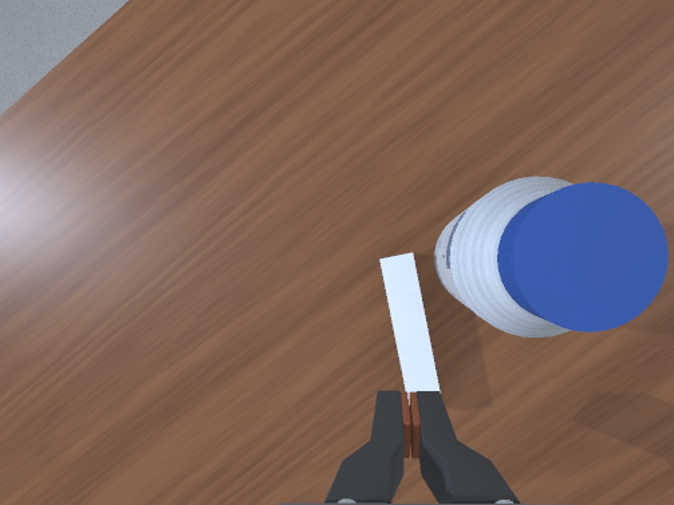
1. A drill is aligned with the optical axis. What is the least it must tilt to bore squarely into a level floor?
10 deg.
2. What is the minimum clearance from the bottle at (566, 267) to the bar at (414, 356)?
1 cm.
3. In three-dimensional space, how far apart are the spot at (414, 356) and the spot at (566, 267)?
10 cm.
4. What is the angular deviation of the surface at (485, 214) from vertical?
26 deg.
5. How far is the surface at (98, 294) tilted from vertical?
90 deg.
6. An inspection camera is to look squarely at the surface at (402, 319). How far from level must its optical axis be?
90 deg.
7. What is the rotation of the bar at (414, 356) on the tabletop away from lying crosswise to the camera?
79 deg.
